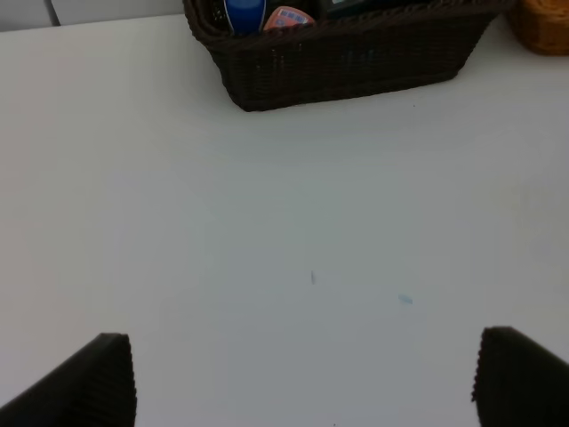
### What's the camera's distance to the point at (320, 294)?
0.393 metres

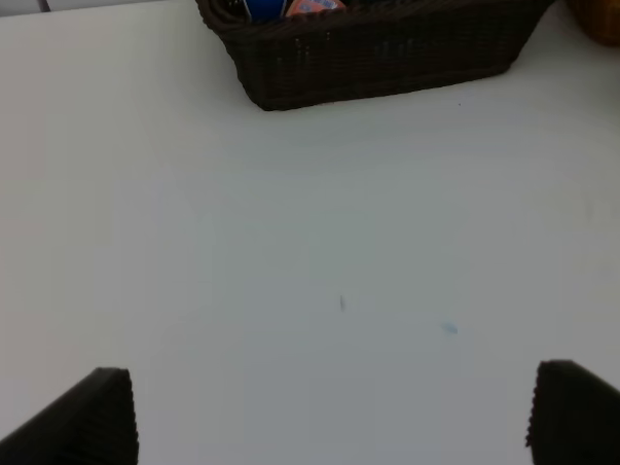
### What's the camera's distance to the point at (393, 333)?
0.388 metres

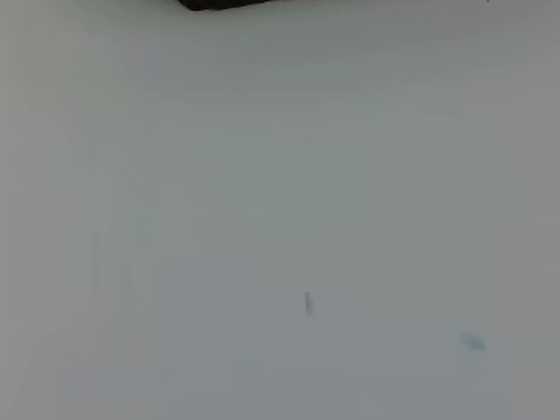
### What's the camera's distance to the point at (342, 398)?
0.378 metres

